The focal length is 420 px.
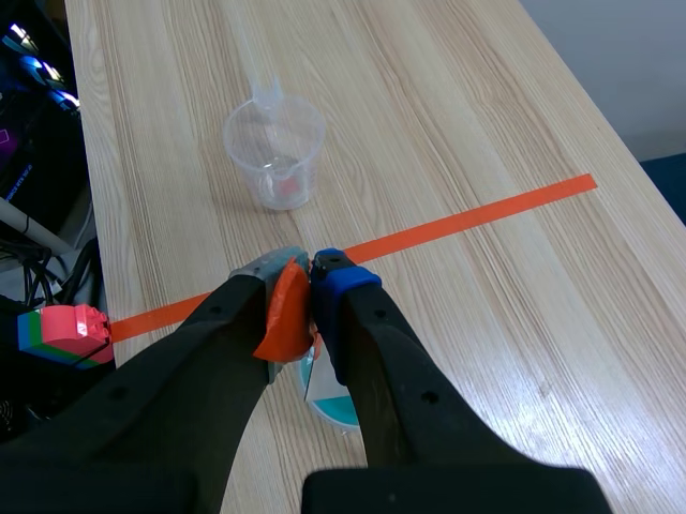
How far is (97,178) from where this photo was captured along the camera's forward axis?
463 mm

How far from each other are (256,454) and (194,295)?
16.2cm

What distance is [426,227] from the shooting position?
17.69 inches

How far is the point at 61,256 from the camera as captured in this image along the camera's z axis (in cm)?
105.0

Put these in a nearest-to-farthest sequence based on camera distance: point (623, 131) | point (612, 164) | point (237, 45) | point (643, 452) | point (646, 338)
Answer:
point (643, 452) → point (646, 338) → point (612, 164) → point (237, 45) → point (623, 131)

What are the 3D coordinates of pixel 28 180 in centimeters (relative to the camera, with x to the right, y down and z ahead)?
(-83.9, -19.4, 108.0)

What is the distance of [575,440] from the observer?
0.373 m

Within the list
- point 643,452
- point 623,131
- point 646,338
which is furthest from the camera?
point 623,131

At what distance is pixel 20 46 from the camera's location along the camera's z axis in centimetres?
104.9

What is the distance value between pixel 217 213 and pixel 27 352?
0.216 m

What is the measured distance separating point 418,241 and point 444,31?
0.312 m

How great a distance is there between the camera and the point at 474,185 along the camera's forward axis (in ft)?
1.541

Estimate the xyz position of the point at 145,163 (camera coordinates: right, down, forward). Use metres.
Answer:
(-0.232, -0.104, 0.472)

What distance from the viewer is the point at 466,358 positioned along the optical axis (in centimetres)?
39.9

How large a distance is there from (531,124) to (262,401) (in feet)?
1.425

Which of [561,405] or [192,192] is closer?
[561,405]

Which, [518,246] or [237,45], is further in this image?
[237,45]

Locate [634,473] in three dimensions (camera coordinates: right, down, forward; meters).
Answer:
(0.250, 0.193, 0.363)

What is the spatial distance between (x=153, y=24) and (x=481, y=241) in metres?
0.511

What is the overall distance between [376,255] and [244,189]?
163 millimetres

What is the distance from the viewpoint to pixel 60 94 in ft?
3.931

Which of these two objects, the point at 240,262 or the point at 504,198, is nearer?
the point at 240,262

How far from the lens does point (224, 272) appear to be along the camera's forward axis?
0.425m
